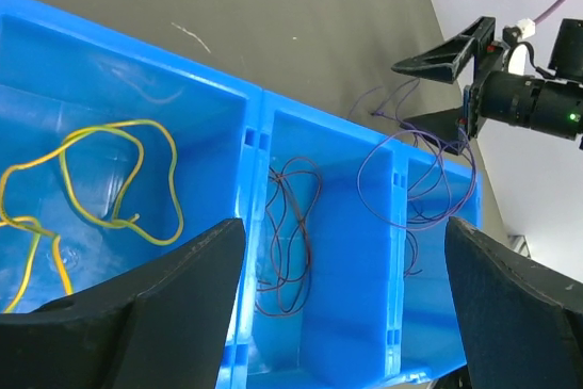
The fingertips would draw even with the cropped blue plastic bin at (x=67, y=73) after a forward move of 12.2cm.
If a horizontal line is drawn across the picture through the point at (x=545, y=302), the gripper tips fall above it.
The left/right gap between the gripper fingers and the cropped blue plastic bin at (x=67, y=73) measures 16.5cm left.
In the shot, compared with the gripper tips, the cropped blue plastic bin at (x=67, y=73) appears higher.
